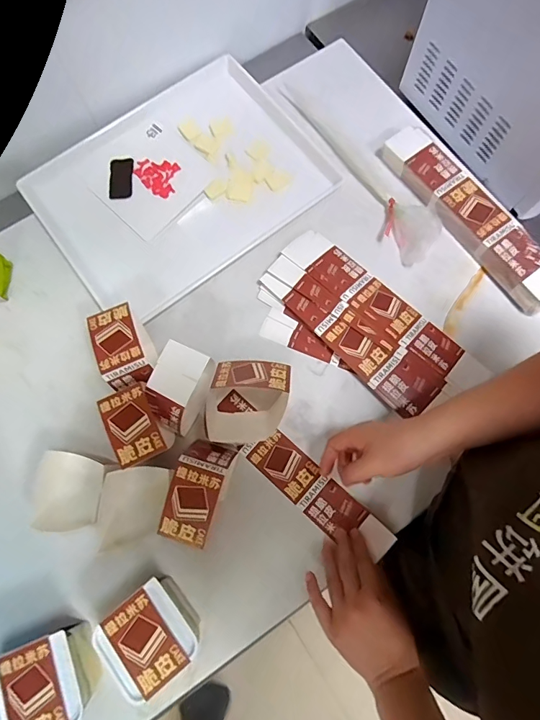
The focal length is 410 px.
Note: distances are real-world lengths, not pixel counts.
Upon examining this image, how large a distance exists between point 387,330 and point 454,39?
0.423 metres

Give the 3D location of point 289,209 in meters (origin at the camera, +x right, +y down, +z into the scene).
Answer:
(0.032, -0.243, 0.663)

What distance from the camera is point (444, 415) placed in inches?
16.30

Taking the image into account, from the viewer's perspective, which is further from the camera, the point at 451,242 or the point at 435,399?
the point at 451,242

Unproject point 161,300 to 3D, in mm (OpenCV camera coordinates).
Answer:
(-167, -91, 630)

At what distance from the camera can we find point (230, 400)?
0.599 m

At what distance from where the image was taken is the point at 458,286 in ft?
2.075

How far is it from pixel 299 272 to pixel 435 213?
235 mm

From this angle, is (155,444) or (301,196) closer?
(155,444)

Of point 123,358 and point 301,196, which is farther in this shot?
point 301,196

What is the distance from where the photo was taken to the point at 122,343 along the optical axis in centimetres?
53.6

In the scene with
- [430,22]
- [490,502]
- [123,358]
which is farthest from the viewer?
[430,22]

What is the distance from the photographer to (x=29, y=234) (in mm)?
662

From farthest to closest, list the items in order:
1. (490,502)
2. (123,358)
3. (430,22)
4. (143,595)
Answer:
(430,22)
(123,358)
(143,595)
(490,502)

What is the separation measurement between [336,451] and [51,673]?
399 mm

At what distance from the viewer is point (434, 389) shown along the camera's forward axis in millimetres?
566

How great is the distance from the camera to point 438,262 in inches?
24.90

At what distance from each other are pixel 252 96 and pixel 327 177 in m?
0.212

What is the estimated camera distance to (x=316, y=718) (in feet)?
4.359

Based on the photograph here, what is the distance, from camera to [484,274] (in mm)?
629

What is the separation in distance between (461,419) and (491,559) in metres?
0.138

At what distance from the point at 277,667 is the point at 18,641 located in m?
1.057

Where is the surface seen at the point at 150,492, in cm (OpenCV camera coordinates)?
(-16.3, 18.2, 56.0)
